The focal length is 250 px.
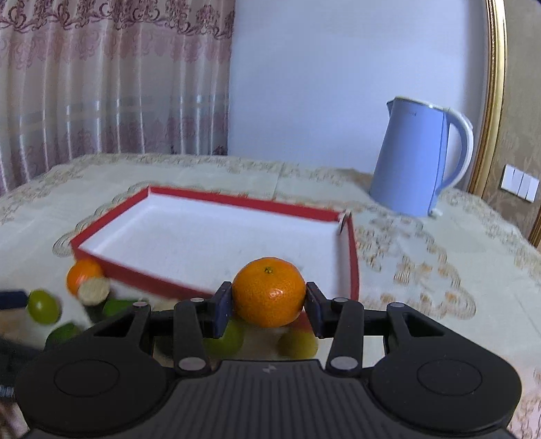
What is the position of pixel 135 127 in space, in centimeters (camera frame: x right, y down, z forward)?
(-56.9, -39.2, 94.2)

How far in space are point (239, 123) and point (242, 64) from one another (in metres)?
0.33

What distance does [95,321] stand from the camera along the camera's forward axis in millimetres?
181

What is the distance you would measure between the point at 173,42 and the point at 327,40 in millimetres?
693

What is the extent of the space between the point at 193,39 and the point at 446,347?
1.41m

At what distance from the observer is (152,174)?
1.782 ft

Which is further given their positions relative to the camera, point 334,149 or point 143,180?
point 334,149

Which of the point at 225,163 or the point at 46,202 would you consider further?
the point at 225,163

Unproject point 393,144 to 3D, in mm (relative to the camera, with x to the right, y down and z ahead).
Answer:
(245, -151, 460)

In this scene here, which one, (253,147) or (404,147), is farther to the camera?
(253,147)

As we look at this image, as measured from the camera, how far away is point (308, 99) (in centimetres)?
109.5

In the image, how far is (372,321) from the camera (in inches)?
3.43

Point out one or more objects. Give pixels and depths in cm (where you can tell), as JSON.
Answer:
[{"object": "red box", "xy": [213, 285]}, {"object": "orange tangerine", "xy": [269, 291], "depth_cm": 12.2}]

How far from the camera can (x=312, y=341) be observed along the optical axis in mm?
181

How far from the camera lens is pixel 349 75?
960mm

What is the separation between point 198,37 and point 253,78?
36.8 cm

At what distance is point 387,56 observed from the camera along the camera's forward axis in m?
0.84

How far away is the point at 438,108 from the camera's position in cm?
38.0
